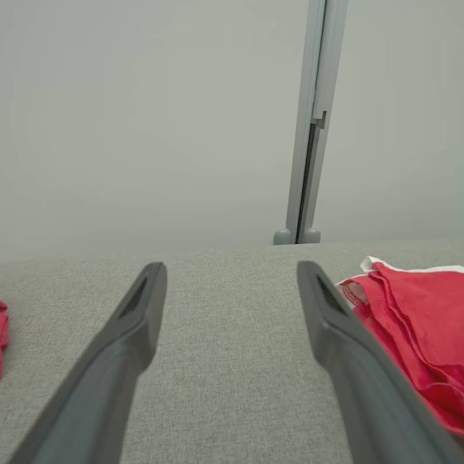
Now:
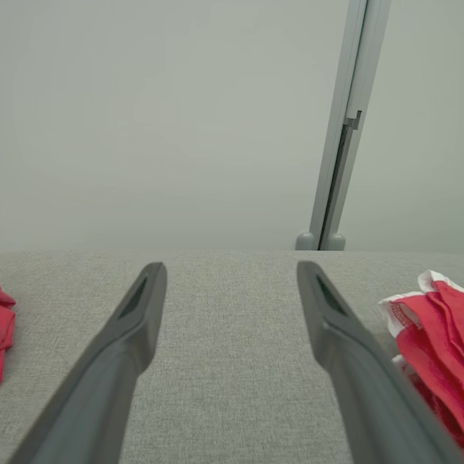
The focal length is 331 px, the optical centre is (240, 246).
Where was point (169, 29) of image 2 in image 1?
[139, 42]
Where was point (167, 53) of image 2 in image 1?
[139, 65]
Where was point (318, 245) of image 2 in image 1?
[295, 240]
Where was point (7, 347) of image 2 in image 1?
[3, 346]
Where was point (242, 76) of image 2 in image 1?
[212, 83]
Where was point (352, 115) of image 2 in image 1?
[318, 116]
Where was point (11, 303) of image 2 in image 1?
[4, 307]
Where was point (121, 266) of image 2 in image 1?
[104, 269]
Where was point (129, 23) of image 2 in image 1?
[99, 37]
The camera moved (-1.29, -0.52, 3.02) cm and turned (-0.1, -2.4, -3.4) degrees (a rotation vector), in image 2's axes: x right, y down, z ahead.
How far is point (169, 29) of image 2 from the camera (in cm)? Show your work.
Match in image 1: (139, 42)
Lens distortion: small
With the camera's turn undone = (139, 42) rotated by (0.1, 2.4, 3.4) degrees = (166, 38)
Shift in y = 38 - 29 = 9 px, too small to triangulate
Estimated depth ≈ 55.3 cm
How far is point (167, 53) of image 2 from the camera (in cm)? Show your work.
Match in image 1: (139, 65)
Lens distortion: small
With the camera's turn undone = (139, 65) rotated by (0.1, 2.4, 3.4) degrees = (165, 61)
Shift in y = 61 - 53 = 8 px, too small to triangulate
Estimated depth ≈ 57.0 cm
